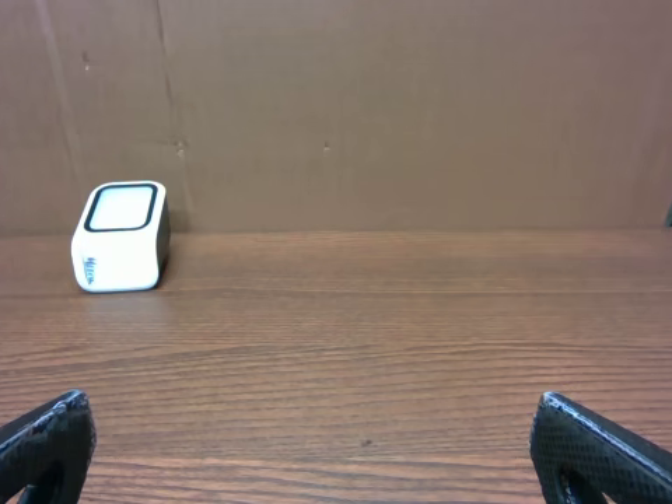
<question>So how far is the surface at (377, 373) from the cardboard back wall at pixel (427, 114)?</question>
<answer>Approximately 34.5 centimeters</answer>
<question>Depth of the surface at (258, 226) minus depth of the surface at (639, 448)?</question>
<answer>Approximately 56.3 centimeters</answer>
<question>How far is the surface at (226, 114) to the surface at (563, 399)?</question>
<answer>Approximately 55.0 centimeters</answer>
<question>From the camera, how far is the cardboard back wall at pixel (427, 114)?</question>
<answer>Approximately 57.4 centimeters</answer>
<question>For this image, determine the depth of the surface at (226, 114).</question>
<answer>Approximately 56.6 centimeters</answer>
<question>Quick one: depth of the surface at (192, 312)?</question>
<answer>Approximately 45.3 centimeters</answer>
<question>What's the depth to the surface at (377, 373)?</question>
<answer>Approximately 37.7 centimeters</answer>
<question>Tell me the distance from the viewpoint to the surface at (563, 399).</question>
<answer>Approximately 9.0 centimeters</answer>
